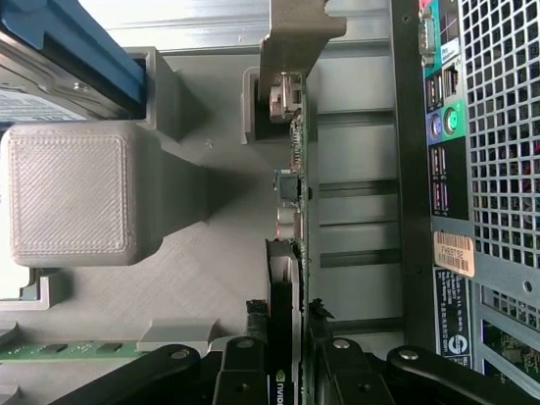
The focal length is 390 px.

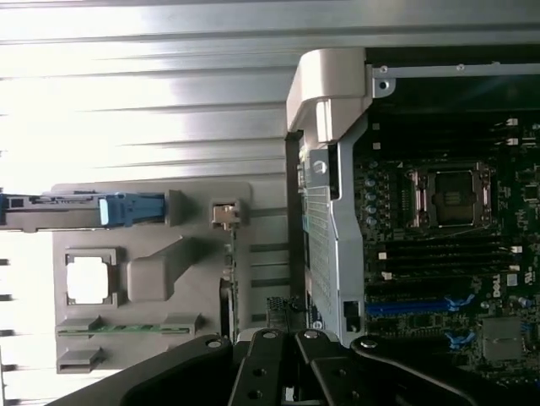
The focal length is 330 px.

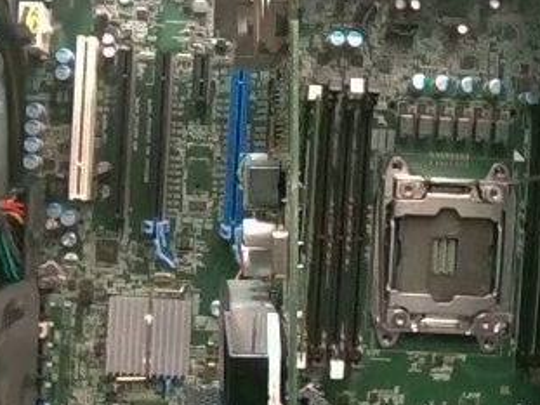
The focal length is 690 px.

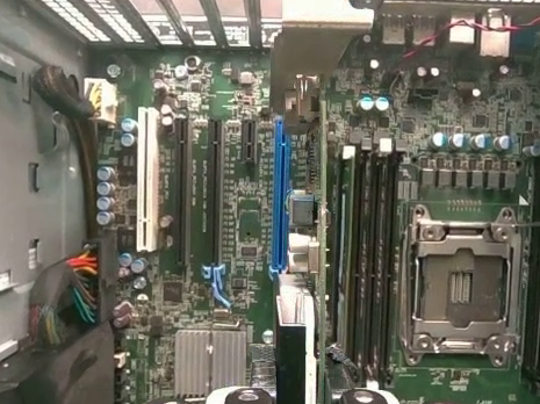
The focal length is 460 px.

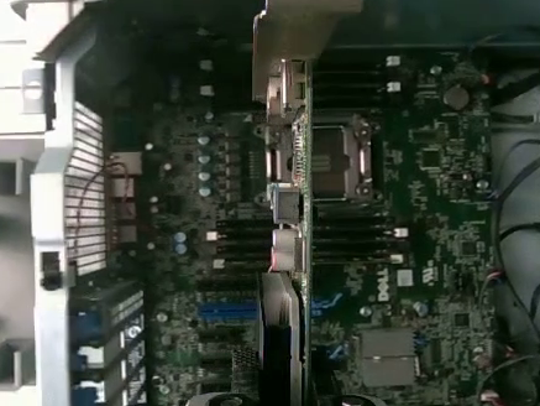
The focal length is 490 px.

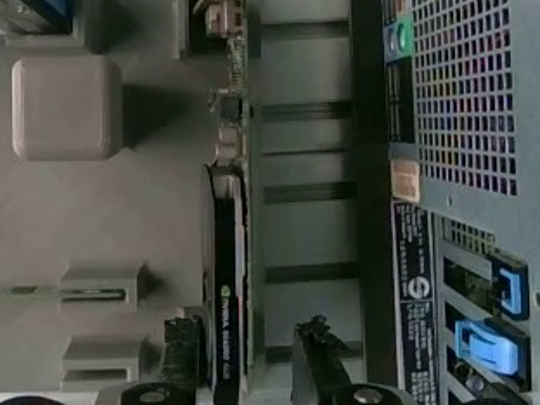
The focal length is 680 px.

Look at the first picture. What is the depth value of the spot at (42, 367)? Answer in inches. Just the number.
8.5
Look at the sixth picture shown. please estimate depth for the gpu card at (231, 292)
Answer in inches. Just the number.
10.2
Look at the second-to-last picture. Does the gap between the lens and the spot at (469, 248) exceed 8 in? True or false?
true
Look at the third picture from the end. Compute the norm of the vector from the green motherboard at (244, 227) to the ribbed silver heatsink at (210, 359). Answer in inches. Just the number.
3.4
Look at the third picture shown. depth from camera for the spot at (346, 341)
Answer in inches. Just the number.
14.7
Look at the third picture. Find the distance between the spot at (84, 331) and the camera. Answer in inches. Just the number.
14.4
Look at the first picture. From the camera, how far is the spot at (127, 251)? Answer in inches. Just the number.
3.0
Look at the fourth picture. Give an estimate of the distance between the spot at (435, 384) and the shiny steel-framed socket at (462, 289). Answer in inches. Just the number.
2.6
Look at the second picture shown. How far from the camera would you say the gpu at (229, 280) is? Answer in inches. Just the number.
11.7
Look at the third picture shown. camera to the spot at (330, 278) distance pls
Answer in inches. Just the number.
14.7
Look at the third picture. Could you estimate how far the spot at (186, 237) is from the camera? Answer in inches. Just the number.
14.6
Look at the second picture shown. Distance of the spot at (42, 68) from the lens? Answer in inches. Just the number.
14.4
